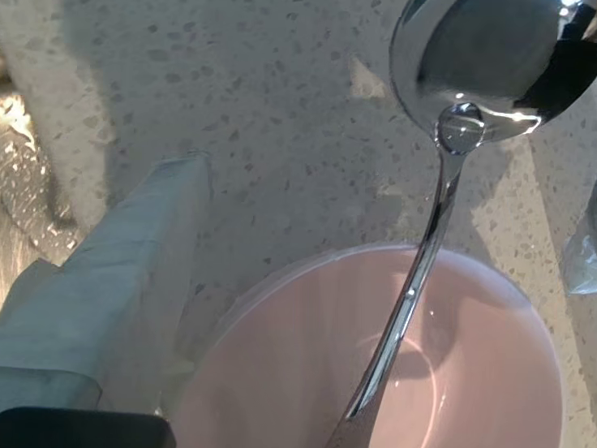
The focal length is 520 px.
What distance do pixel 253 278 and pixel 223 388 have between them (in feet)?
0.113

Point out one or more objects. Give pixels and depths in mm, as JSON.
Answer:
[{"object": "silver spoon", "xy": [508, 28], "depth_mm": 100}, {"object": "bowl", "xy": [462, 385], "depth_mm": 181}]

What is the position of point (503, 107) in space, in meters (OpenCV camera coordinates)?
(0.046, -0.026, 0.111)

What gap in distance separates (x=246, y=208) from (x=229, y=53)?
4.8cm

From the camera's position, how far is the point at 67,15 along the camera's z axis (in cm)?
15.0

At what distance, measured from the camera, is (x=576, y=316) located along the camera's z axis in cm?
19.8

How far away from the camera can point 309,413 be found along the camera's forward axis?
18.1 cm

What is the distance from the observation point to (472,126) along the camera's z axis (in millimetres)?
115

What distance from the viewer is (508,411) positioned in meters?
0.167

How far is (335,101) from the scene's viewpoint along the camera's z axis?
0.558 ft

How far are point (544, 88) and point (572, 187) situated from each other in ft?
0.278

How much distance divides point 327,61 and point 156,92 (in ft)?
0.177

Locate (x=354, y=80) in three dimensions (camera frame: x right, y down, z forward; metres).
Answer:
(0.019, -0.047, 0.170)

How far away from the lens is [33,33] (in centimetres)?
14.9

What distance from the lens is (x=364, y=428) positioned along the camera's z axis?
0.563ft
